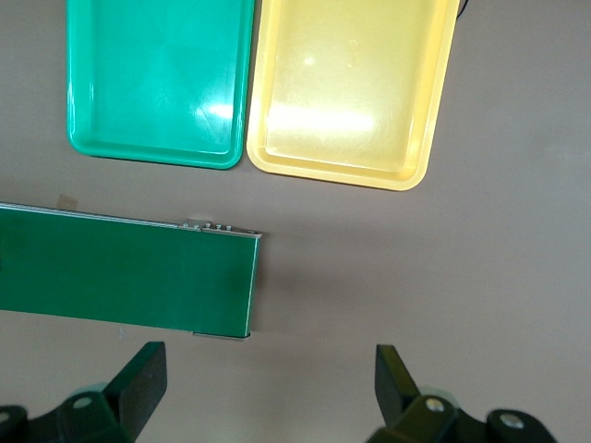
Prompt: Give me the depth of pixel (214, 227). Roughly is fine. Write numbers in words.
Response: Fifty-one centimetres

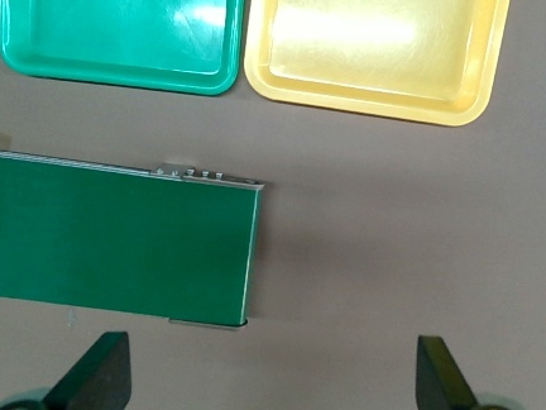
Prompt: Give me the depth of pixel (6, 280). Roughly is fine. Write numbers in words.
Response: Fifty-three centimetres

